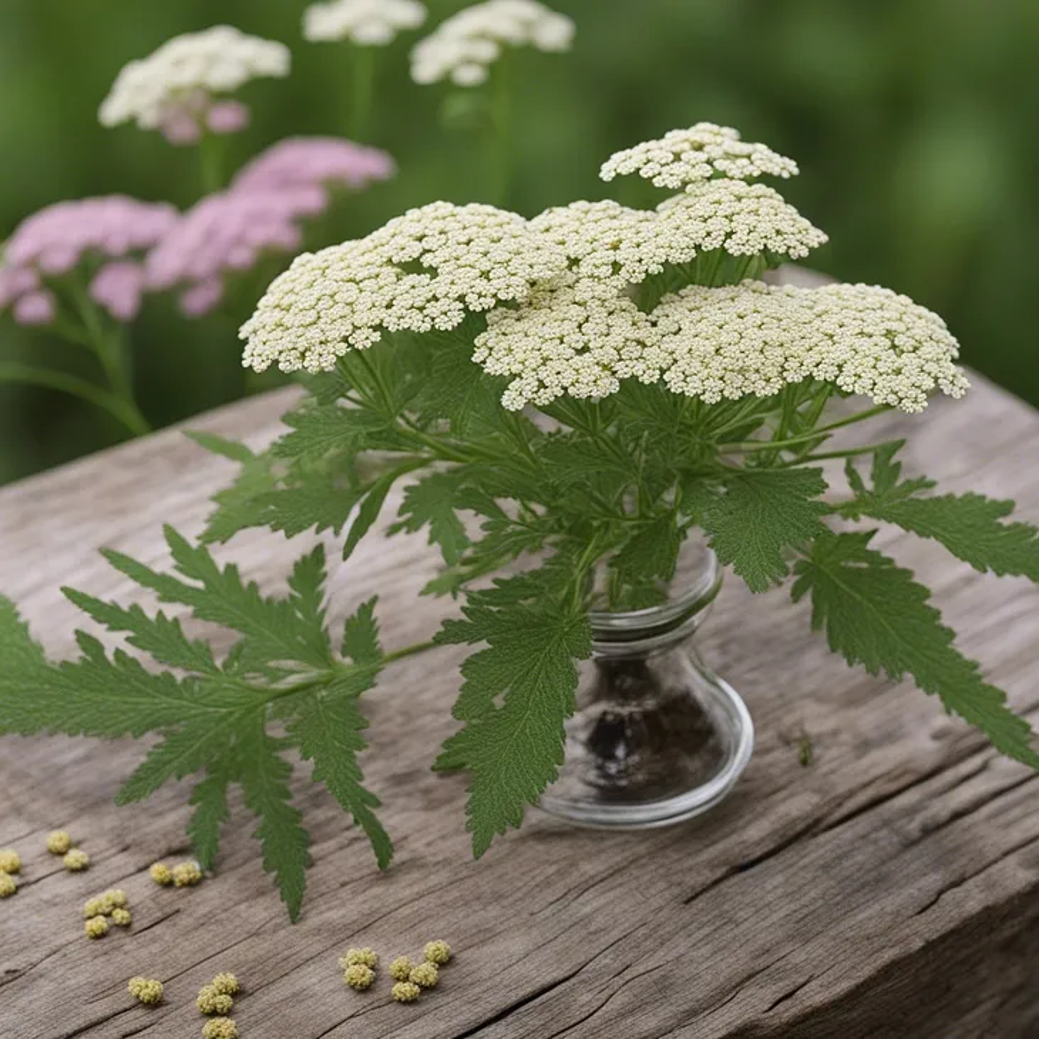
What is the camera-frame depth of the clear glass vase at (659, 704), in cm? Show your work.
Edges: (703, 544), (623, 829)
True size across the view ≈ 8.3 cm
Size in pixels = sqrt((703 - 623)^2 + (829 - 544)^2) = 296 px
Focal length ≈ 3130 px
Depth = focal length * true size / size in pixels = 3130 * 8.3 / 296 = 87.8 cm
